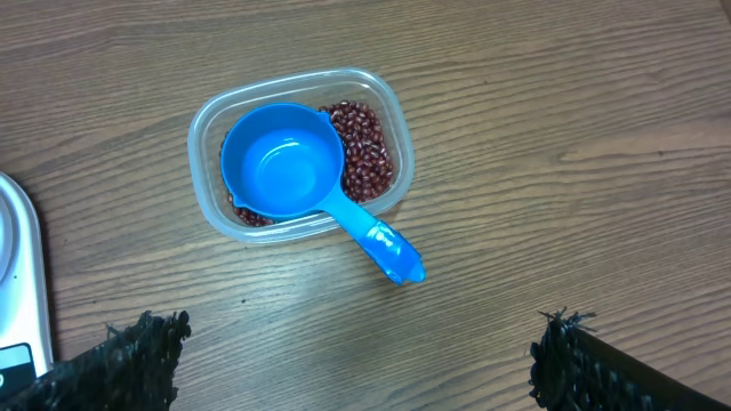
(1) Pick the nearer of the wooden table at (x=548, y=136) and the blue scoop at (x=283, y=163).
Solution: The blue scoop sits closer.
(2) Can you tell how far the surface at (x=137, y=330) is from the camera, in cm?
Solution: Close to 8.0 centimetres.
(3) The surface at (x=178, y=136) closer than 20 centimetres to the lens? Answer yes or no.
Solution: No.
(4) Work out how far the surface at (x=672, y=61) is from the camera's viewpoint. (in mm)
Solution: Approximately 403 millimetres.
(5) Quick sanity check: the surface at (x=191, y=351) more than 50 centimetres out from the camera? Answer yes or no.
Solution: No.
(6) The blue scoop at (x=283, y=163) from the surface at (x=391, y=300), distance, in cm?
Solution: Straight line: 15.1 centimetres.
